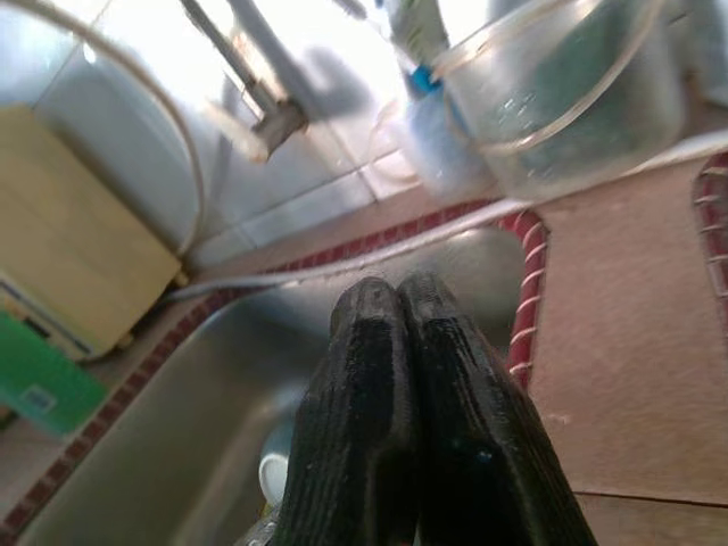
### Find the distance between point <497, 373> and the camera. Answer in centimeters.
Roughly 7 cm from the viewpoint.

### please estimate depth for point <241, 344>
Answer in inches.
Its depth is about 20 in.

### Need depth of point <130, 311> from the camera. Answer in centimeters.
Roughly 53 cm.

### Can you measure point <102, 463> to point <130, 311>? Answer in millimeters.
175 mm or so.

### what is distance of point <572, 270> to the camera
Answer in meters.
Approximately 0.21 m.

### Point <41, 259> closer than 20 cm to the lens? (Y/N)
N

